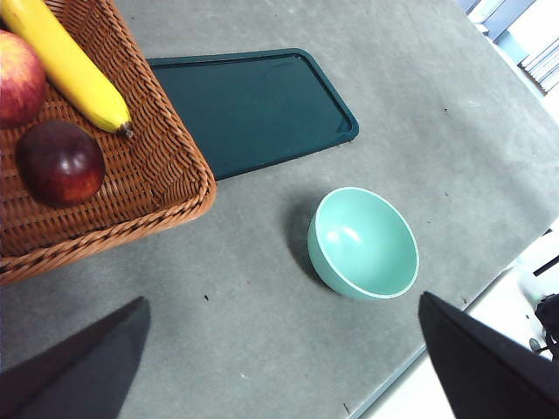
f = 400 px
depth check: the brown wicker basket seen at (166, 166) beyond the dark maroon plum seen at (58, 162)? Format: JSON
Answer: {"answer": true}
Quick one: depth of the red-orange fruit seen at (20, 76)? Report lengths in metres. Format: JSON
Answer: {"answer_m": 0.30}
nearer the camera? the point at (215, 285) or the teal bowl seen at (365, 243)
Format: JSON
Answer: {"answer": "point at (215, 285)"}
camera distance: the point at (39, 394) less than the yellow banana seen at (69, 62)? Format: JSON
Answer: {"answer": true}
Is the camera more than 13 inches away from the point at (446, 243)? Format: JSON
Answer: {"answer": true}
